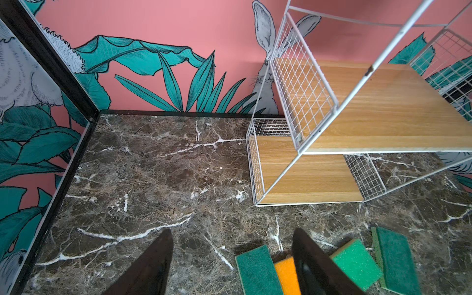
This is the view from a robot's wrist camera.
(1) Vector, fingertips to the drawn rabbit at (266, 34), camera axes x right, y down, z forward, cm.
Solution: (8.6, -29.5, 30.5)
